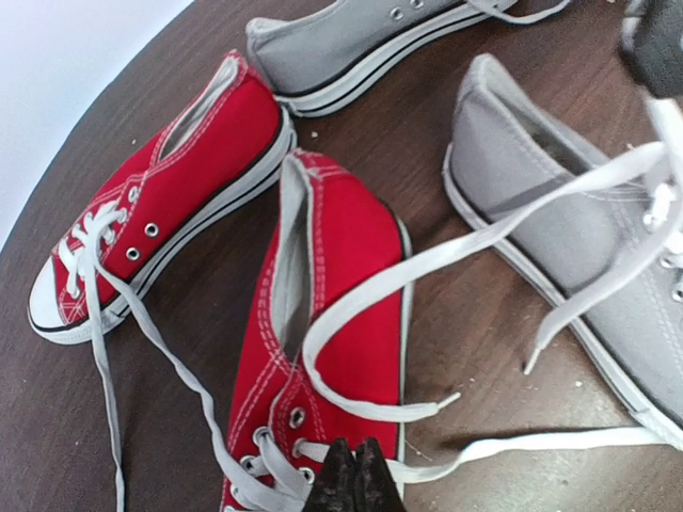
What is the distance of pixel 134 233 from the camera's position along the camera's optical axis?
0.180m

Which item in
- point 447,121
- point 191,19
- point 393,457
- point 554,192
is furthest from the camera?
point 191,19

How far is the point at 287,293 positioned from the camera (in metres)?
0.139

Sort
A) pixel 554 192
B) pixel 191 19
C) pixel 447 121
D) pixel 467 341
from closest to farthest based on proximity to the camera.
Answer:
pixel 554 192, pixel 467 341, pixel 447 121, pixel 191 19

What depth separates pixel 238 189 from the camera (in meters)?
0.200

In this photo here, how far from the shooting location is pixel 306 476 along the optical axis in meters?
0.135

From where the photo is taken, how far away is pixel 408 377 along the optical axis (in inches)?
6.84

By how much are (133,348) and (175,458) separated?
0.082 metres

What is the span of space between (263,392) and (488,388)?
108 millimetres

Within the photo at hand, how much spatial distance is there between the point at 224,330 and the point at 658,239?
0.222m

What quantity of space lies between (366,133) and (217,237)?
0.115 metres

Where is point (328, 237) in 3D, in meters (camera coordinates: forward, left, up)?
(0.143, 0.009, 0.012)

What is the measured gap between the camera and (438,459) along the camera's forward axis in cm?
16.0

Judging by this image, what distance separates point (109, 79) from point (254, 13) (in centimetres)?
19.7

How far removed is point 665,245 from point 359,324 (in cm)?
12.7

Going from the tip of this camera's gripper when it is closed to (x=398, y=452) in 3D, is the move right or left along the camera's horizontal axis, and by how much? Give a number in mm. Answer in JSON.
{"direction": "right", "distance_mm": 20}

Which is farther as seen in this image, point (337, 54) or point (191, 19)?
point (191, 19)

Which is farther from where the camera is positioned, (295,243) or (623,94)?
(623,94)

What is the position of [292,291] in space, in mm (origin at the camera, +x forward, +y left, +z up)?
(141, 23, -10)

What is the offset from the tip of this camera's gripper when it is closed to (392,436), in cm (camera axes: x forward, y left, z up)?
(4.7, -1.6, -1.9)

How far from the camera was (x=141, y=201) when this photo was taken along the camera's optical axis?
17.7cm

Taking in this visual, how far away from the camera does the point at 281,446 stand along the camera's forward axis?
0.419 ft

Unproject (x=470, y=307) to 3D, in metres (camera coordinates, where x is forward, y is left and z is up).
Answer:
(0.175, -0.060, -0.021)

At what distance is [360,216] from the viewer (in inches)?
5.80

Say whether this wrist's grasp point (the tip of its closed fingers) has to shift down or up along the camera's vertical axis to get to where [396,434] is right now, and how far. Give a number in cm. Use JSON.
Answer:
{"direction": "down", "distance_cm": 1.9}

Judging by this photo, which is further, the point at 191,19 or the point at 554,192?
the point at 191,19

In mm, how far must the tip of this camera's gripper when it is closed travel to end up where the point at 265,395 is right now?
51
